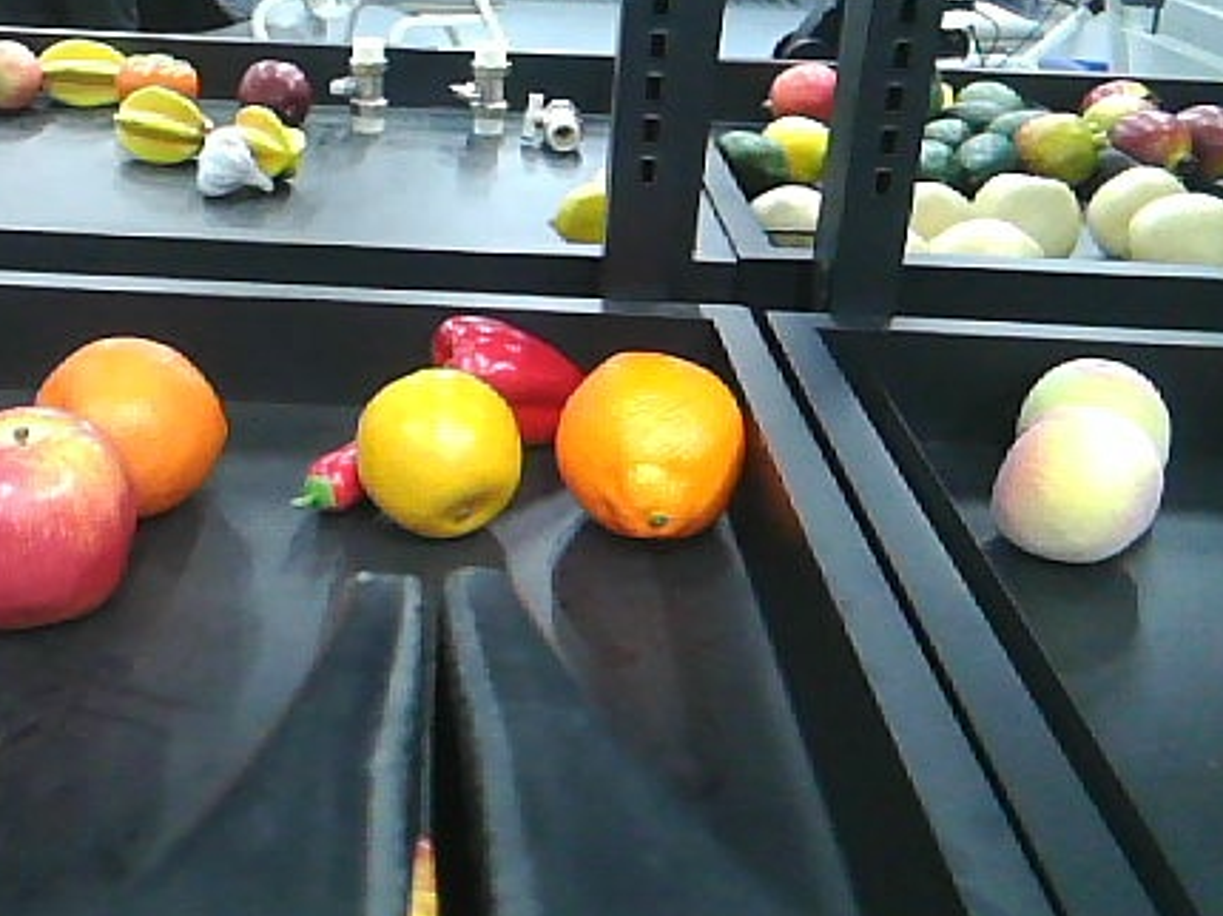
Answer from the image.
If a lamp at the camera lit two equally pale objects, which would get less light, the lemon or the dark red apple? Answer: the dark red apple
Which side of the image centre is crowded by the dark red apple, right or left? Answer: left
